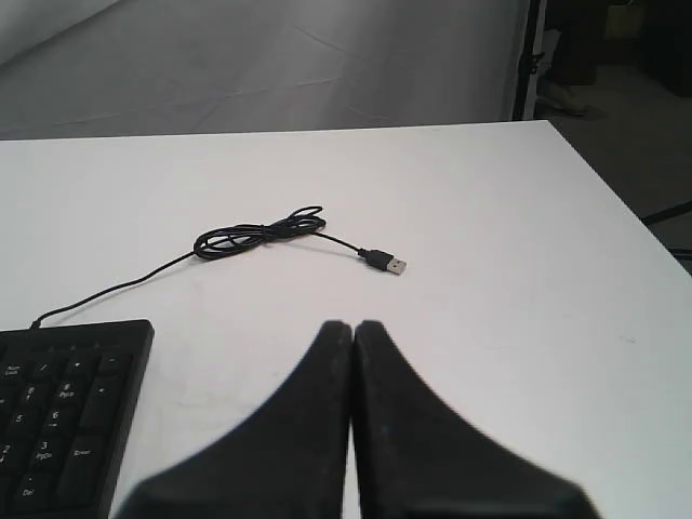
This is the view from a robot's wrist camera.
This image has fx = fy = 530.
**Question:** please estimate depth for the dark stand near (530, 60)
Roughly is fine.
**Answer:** It's roughly 108 centimetres from the lens.

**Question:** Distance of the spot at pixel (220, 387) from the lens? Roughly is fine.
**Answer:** It's 34 centimetres away.

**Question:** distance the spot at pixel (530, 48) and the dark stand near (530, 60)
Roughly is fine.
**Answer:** Estimated: 2 centimetres.

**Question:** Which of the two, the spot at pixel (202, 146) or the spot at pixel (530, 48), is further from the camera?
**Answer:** The spot at pixel (530, 48) is deeper.

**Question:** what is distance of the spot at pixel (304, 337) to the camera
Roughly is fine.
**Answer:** Around 37 centimetres.

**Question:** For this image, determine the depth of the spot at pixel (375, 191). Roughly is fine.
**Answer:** It's 54 centimetres away.

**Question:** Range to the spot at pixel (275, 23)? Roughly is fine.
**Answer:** The camera is 102 centimetres from the spot at pixel (275, 23).

